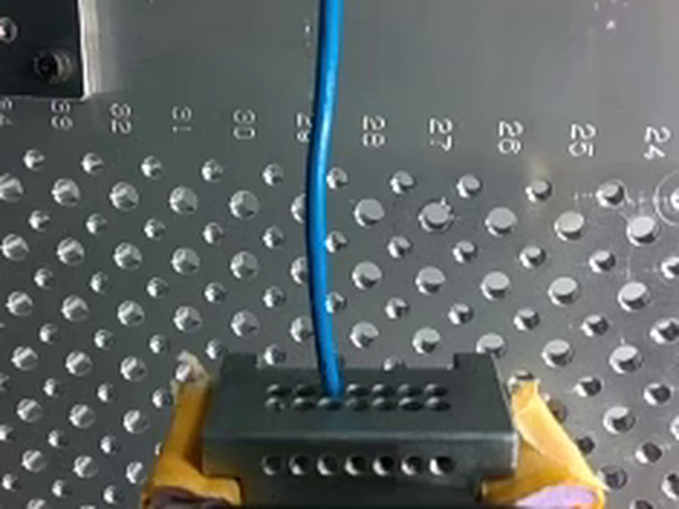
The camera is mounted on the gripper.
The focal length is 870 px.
is the camera less than 500 mm away from the point at [582, 65]
Yes or no?
=> Yes.
How far back from the lens is the point at [501, 189]? Use a full sentence.
=> Seen from the camera, the point at [501, 189] lies at a depth of 257 mm.
Which is farther away in this picture, the point at [582, 255] or the point at [41, 417]? Use a full sentence.
=> Between the point at [582, 255] and the point at [41, 417], the more distant from the lens is the point at [41, 417].
please estimate depth for the point at [39, 111]
Use a full sentence.
=> From the viewpoint of this photo, the point at [39, 111] is 279 mm away.
what's the real distance the point at [582, 65] to the point at [41, 417]
Use a full sentence.
=> The point at [41, 417] lies at a distance from the point at [582, 65] of about 216 mm.
Camera distance of the point at [125, 255]? Use a full sentence.
=> Seen from the camera, the point at [125, 255] lies at a depth of 288 mm.
What's the distance to the point at [622, 183] from the camera position? Use a full sentence.
=> The depth of the point at [622, 183] is 250 mm.
Determine the distance from the point at [125, 255] to the point at [501, 189]. Use a full sentence.
=> Between the point at [125, 255] and the point at [501, 189], the distance is 124 mm.
